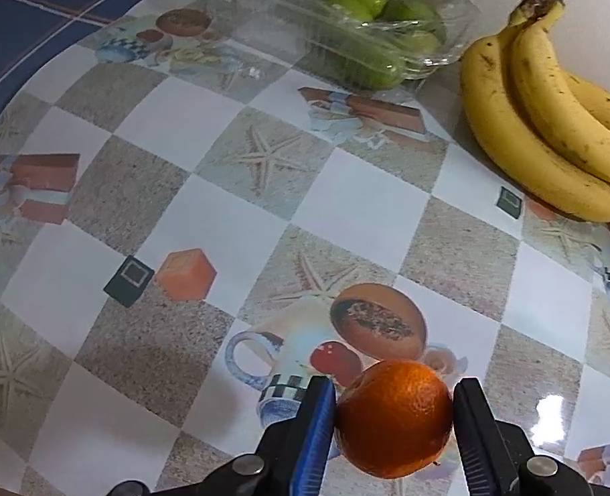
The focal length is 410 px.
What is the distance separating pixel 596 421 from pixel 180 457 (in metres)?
0.244

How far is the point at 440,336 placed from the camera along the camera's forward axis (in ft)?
0.698

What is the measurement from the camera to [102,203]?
8.90 inches

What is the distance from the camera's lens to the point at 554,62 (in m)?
0.233

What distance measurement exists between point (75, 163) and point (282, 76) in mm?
160

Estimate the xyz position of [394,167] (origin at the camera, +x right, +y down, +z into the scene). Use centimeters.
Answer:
(5.7, -5.3, 26.1)

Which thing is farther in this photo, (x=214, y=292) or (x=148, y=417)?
(x=214, y=292)

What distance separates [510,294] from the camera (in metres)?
0.227

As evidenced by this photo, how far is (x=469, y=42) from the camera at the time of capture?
0.911 feet

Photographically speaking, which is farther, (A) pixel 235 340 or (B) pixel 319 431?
(A) pixel 235 340

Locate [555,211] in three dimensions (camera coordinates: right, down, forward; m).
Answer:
(0.189, -0.031, 0.271)

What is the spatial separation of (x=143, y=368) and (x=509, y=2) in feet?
1.319

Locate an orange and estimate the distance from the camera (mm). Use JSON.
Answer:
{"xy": [394, 419], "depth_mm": 107}

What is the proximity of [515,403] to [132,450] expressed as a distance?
0.206m

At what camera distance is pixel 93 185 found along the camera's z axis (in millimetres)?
230

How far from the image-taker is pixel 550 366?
208 millimetres

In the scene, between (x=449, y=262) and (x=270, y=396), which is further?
(x=449, y=262)

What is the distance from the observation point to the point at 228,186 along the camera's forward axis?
240mm
